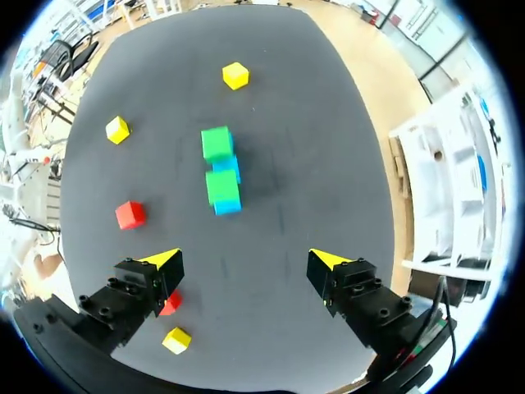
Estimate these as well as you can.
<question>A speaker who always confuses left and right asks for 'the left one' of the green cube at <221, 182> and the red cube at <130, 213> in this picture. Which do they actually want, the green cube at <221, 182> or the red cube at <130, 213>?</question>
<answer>The green cube</answer>
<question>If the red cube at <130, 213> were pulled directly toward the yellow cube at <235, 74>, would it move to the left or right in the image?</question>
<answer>Right</answer>
